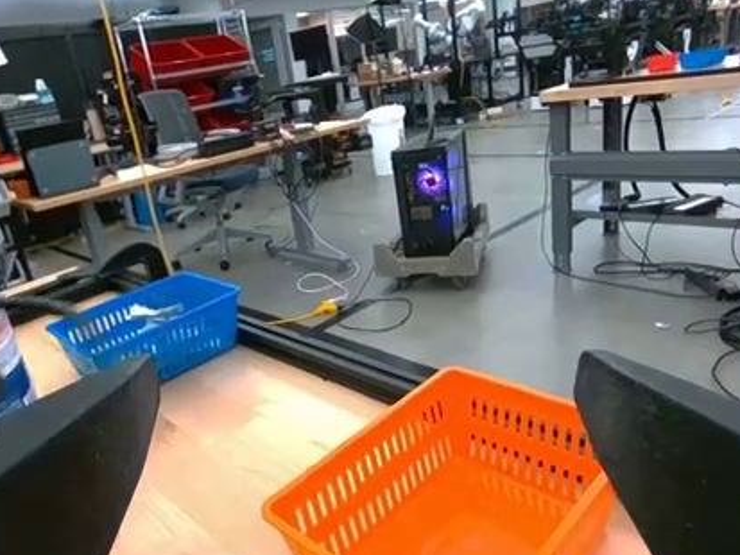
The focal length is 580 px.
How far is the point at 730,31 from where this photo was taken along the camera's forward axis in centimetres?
294.7

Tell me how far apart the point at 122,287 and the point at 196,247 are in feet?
9.34

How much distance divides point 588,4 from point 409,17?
51.46 inches

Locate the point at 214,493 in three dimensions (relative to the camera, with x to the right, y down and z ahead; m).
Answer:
(-0.098, 0.135, 0.354)

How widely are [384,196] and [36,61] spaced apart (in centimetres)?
234.4

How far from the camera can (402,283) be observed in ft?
8.64

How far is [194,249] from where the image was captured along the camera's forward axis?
3456 mm

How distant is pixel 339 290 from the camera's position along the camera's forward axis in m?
2.68

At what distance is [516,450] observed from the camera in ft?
1.07

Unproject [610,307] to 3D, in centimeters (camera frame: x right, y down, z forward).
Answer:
(86.9, 10.8, 221.4)

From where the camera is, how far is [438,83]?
4586mm

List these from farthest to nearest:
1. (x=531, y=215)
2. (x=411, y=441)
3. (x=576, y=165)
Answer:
(x=531, y=215) > (x=576, y=165) > (x=411, y=441)

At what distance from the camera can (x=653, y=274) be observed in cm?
243.3

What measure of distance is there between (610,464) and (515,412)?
23.1cm

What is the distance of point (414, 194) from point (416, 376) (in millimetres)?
2104

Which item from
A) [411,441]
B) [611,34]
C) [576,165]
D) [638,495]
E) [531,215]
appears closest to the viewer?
[638,495]

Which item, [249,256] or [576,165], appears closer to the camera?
[576,165]

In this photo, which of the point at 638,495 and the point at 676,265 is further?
the point at 676,265

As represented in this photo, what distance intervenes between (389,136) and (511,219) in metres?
0.95

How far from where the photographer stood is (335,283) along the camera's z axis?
2770mm

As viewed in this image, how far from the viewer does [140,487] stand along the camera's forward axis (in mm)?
367

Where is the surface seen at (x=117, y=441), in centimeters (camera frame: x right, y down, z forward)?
(-3.9, 2.5, 8.5)
